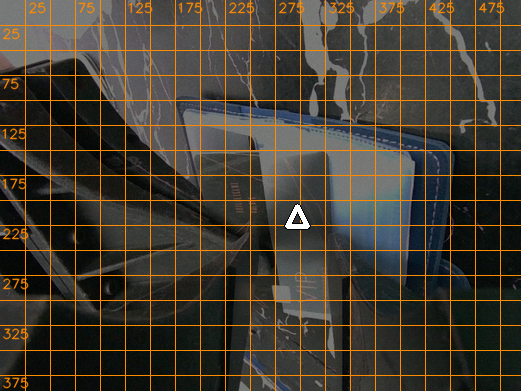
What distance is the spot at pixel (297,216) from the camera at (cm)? Measured from the camera, the spot at pixel (297,216) is 15.3 cm away.
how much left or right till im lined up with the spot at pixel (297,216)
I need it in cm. The sideways correction needed to align the end effector with the spot at pixel (297,216) is 0.3 cm to the right.
